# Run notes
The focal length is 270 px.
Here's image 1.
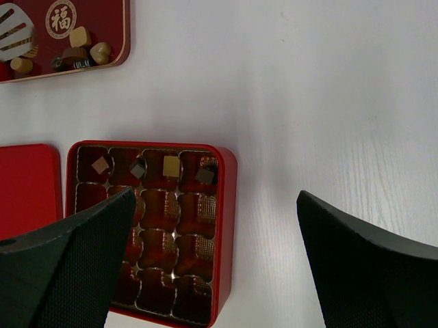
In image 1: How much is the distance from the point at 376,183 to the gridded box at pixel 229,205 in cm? Just about 14.6 cm.
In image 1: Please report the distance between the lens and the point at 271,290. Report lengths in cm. Looks like 29.1 cm.
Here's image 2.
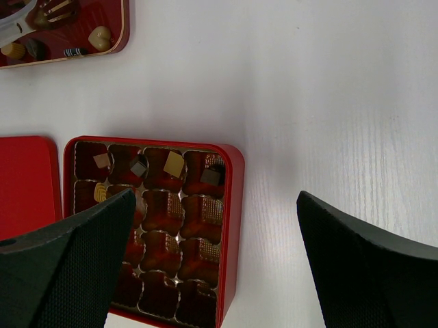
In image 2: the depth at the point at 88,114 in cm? 33.8 cm or so.
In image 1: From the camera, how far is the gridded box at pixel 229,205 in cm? 27.7 cm, roughly.
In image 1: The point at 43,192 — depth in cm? Around 37.3 cm.
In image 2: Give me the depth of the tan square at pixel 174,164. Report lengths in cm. 28.5 cm.
